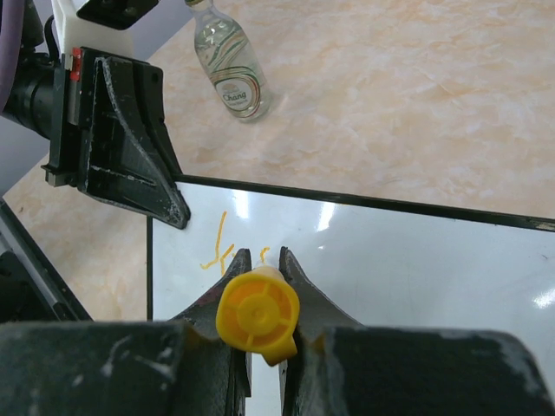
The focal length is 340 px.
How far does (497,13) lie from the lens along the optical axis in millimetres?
432

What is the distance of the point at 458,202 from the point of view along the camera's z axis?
321 millimetres

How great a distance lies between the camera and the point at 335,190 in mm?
373

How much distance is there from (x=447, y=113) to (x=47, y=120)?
385 mm

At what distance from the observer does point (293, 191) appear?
20.4 cm

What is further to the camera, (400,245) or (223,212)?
(223,212)

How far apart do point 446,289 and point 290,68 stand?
1.416ft

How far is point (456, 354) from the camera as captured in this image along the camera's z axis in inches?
1.55

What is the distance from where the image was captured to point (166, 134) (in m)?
0.262

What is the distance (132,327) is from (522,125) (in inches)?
16.27

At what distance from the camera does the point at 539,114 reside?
340 mm

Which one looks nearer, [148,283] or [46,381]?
[46,381]

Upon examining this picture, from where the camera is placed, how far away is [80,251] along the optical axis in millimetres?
454

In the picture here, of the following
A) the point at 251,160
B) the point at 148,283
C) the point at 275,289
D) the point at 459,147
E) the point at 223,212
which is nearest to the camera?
the point at 275,289

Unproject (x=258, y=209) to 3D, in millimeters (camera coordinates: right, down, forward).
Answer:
(-12, -1, 216)

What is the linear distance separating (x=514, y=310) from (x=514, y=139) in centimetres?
24.9

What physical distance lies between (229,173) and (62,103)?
0.753 feet

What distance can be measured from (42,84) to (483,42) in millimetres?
472

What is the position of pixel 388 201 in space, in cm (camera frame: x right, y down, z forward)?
(5.8, -0.5, 17.9)

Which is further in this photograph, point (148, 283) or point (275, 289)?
point (148, 283)

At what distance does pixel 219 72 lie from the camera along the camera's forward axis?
402mm

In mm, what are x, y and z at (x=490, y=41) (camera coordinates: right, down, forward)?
(261, -209, 412)

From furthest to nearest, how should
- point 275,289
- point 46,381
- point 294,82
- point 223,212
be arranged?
point 294,82 > point 223,212 > point 275,289 > point 46,381
